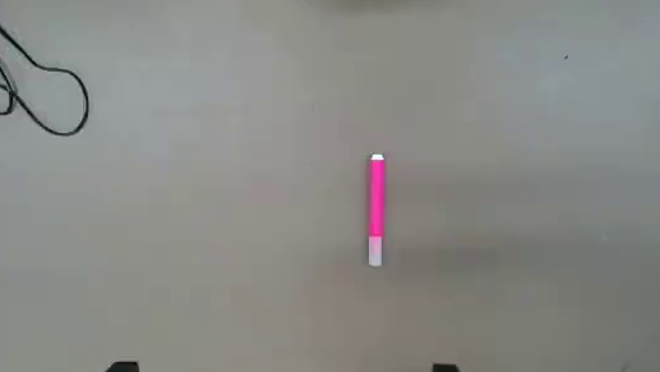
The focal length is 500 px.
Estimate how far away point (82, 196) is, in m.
0.596
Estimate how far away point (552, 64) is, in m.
0.572
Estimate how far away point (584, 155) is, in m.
0.588
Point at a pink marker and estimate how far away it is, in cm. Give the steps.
Position in the image: (375, 211)
Opposite edges: (376, 154), (376, 266)
Apparent size = 266 - 154 = 112 px
True size ≈ 13.4 cm
Depth = focal length * true size / apparent size = 500 * 13.4 / 112 = 59.8 cm
